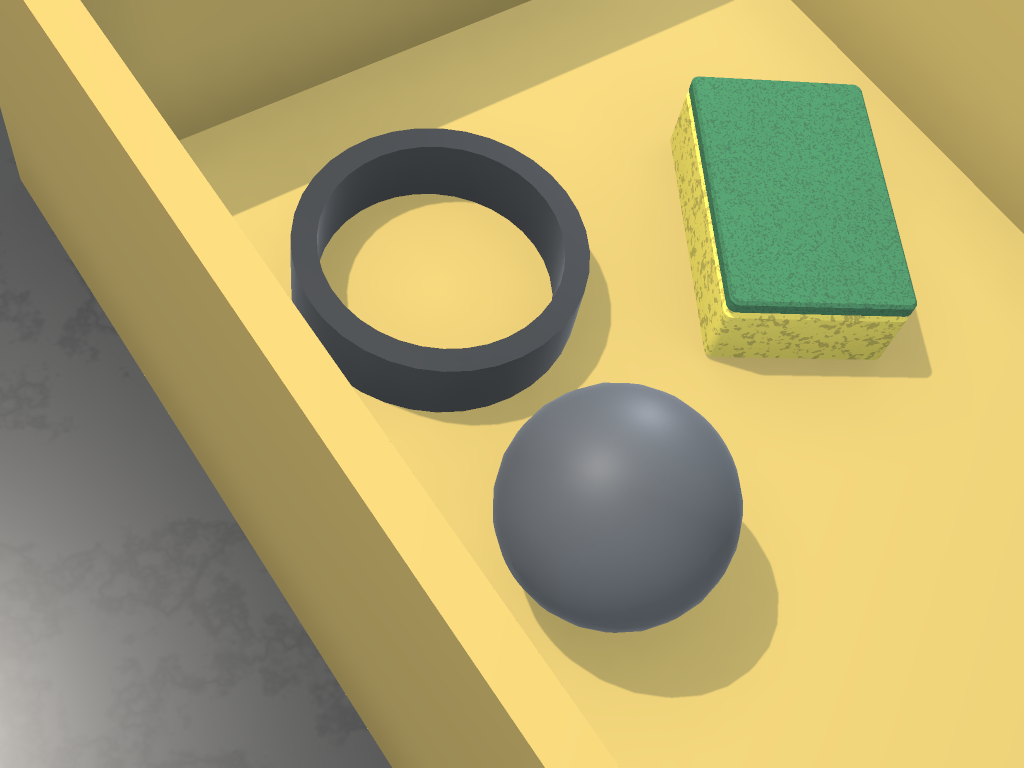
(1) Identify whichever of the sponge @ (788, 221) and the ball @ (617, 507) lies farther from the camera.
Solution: sponge
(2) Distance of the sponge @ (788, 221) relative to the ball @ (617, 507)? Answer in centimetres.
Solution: 13.8
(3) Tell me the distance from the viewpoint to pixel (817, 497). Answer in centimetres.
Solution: 40.2
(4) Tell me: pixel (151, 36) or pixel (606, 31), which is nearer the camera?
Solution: pixel (151, 36)
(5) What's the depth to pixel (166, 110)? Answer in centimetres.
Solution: 42.2
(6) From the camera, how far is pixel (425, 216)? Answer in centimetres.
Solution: 43.5
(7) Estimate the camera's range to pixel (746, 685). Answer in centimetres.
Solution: 36.8
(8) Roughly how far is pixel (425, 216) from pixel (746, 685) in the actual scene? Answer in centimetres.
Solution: 18.2
